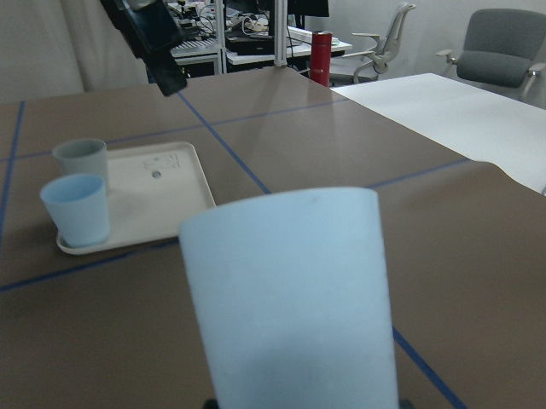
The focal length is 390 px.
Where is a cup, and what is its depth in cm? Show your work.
Position in the image: (80, 189)
Opposite edges: (71, 175), (79, 246)
Apparent span = √((79 - 71)² + (246 - 175)²) = 71 px
Real span ≈ 9.7 cm
Distance = focal length × real span / apparent span = 390 × 9.7 / 71 = 53.3 cm
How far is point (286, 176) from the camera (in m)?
0.70
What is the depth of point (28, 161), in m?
0.77
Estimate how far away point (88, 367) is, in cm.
38.8
